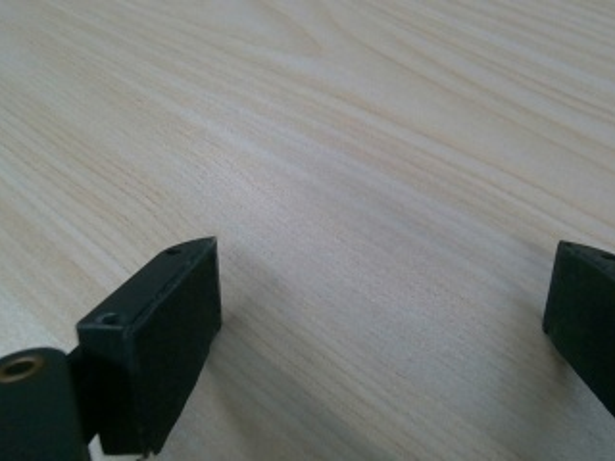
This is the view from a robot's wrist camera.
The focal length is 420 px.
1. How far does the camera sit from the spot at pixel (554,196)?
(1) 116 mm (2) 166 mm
(1) 116 mm
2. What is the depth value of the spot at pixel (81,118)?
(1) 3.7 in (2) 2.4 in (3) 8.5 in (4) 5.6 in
(4) 5.6 in
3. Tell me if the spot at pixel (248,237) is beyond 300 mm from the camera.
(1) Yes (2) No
(2) No
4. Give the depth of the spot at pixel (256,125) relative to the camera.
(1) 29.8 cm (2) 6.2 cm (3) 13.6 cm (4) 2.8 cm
(3) 13.6 cm
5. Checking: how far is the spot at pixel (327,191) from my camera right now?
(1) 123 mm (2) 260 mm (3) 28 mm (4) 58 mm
(1) 123 mm
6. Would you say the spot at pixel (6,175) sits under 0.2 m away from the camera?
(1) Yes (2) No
(1) Yes
